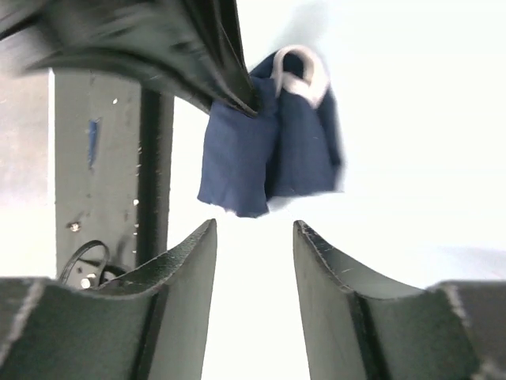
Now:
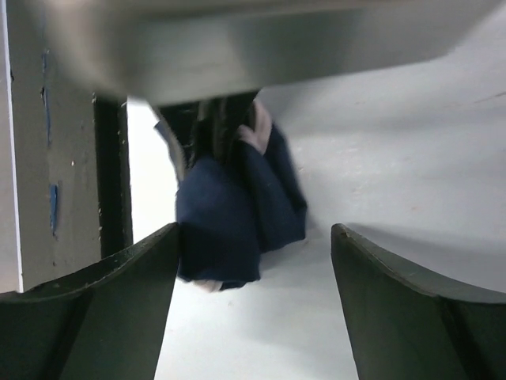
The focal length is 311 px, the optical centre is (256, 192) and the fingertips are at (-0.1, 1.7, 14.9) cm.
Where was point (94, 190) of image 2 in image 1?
[135, 129]
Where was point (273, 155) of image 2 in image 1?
[324, 113]
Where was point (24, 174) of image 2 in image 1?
[63, 109]
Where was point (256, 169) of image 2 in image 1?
[303, 121]
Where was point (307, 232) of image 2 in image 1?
[338, 185]
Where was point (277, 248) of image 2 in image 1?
[303, 193]
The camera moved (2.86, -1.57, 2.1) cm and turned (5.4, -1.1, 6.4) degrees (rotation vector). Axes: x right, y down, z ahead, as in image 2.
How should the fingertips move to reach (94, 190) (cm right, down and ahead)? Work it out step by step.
Match in image 1: (135, 129)
Lens distortion: small
Corrected for the turn = (135, 129) rotated by (-5.4, 1.1, -6.4) degrees = (139, 173)
Disparity in x = 139 − 94 = 45 px
Pixels from centre = 139 − 256 = -117 px
Depth = (focal length × move right − pixels from centre × move ahead) ÷ disparity = (311 × 2.86 − (-117) × 2.1) ÷ 45 = (889.46 − (-245.7)) ÷ 45 = 1135.16 ÷ 45 = 25.2 cm
Right of the camera ≈ -13.3 cm
Down from the camera ≈ -0.1 cm
From the fingertips = (right, down, depth) − fingertips = (-13.3, -0.1, 25.2) − (-0.1, 1.7, 14.9) = (-13.2, -1.8, 10.3) cm
If I closed now, would that point be between the fingertips? no
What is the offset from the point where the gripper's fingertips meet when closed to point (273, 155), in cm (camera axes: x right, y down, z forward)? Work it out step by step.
Match in image 1: (324, 113)
Lens distortion: small
Corrected for the turn = (324, 113) rotated by (-5.4, 1.1, -6.4) degrees = (321, 136)
Disparity in x = 321 − 273 = 48 px
Pixels from centre = 321 − 256 = 65 px
Depth = (focal length × move right − pixels from centre × move ahead) ÷ disparity = (311 × 2.86 − 65 × 2.1) ÷ 48 = (889.46 − 136.5) ÷ 48 = 752.96 ÷ 48 = 15.7 cm
Right of the camera = (x − centre x) × depth ÷ focal length = (273 − 256) × 15.7 ÷ 311 = 0.9 cm
Down from the camera = (y − centre y) × depth ÷ focal length = (155 − 192) × 15.7 ÷ 311 = -1.9 cm
From the fingertips = (right, down, depth) − fingertips = (0.9, -1.9, 15.7) − (-0.1, 1.7, 14.9) = (1.0, -3.6, 0.8) cm
If I closed now, would that point be between the fingertips? no
